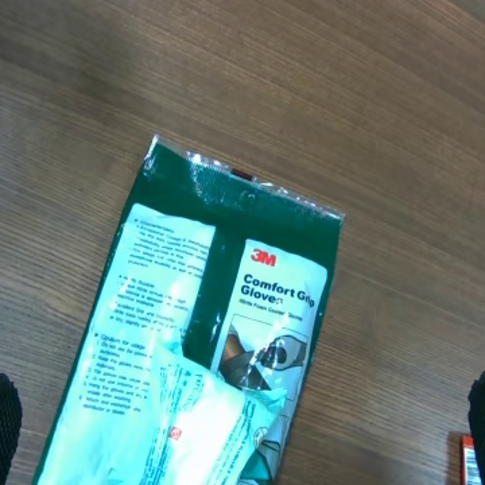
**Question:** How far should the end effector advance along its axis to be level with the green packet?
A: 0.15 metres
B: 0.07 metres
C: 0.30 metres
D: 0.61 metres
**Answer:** A: 0.15 metres

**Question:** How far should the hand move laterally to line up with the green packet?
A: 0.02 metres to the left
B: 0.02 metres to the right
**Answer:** A: 0.02 metres to the left

